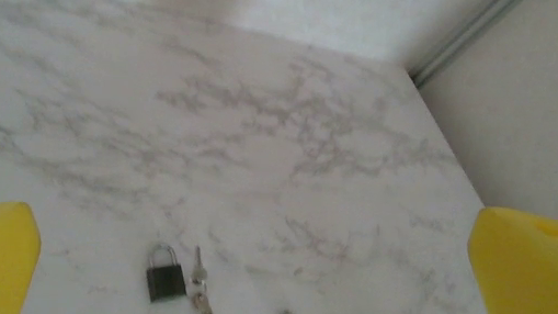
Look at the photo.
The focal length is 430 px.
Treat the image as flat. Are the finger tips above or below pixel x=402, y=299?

In the image, the finger tips are above pixel x=402, y=299.

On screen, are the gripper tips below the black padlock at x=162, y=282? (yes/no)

No.

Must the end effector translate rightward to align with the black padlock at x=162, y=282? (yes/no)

No.

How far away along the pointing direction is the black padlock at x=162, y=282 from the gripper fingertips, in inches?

Still 7.0 inches.

